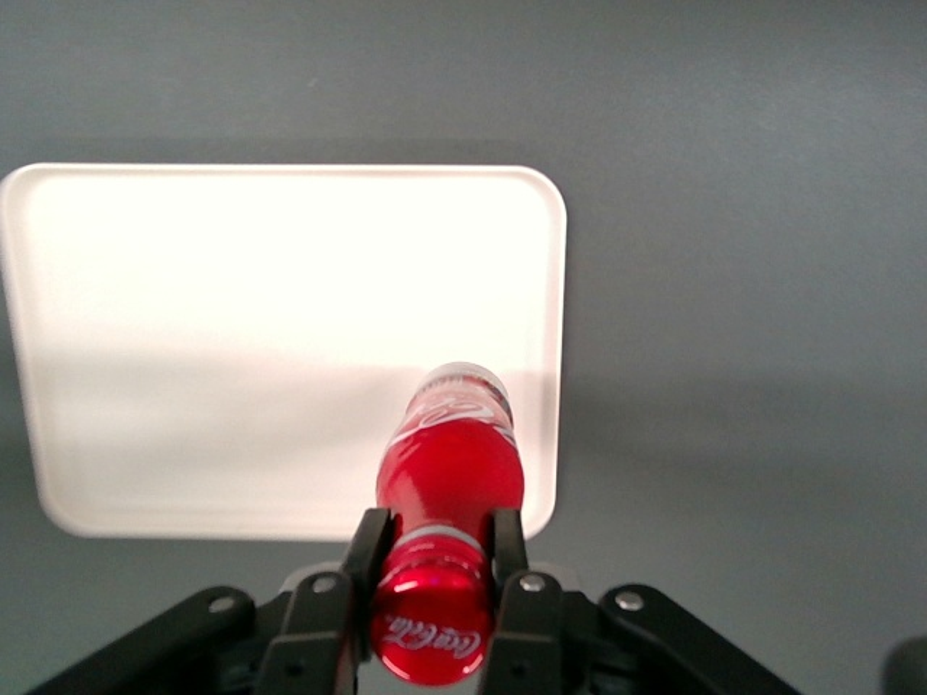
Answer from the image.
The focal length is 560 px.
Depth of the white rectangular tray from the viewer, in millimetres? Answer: 391 millimetres.
